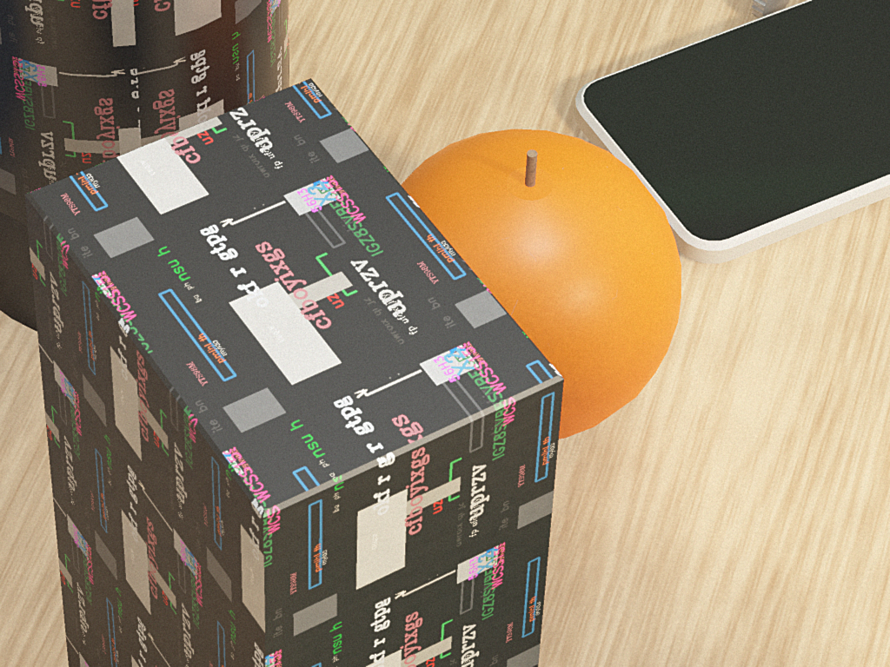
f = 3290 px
Which of the two, the spot at pixel column 265, row 289 or the spot at pixel column 480, row 77, is further from the camera?
Answer: spot at pixel column 480, row 77
What's the z-distance of the spot at pixel column 201, row 574 from the camera (centimetres)?
Answer: 64.3
Please estimate how far the spot at pixel column 41, row 479 lies from the spot at pixel column 25, row 188. Answer in centimetres.
Answer: 7.2
Determine whether the spot at pixel column 41, row 479 is positioned at a distance of less than 130 cm from the camera.
Answer: Yes
In terms of distance to the camera, which is greater: the spot at pixel column 81, row 458 or the spot at pixel column 25, row 188?
Answer: spot at pixel column 25, row 188
From where this photo was taken, how far away is the spot at pixel column 617, row 303 (centimetres)?
Answer: 77.8
Distance of the spot at pixel column 265, row 289 relative to the spot at pixel column 617, row 303 (centimetres)?
Answer: 16.5
